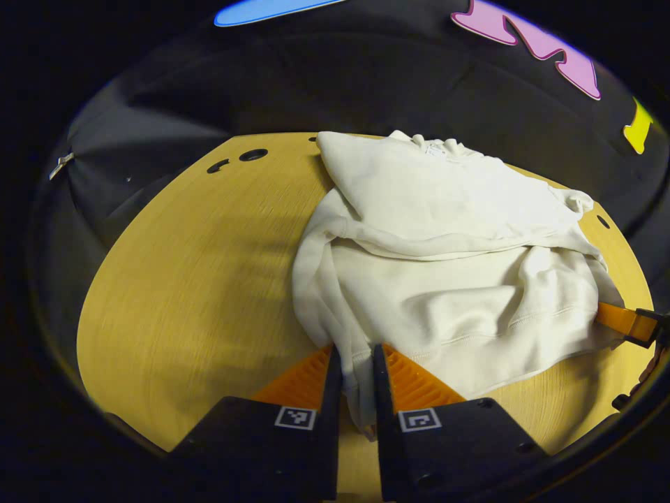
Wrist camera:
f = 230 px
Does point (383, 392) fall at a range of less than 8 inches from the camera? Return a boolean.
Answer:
True
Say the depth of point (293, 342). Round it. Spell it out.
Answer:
Six inches.
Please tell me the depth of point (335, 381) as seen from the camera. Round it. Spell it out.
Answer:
Three inches.
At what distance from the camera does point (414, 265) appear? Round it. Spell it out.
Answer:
Seven inches.
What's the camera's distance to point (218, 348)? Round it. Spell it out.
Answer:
Six inches.
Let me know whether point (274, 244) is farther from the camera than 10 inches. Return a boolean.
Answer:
False
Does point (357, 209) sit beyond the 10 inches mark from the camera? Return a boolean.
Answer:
False
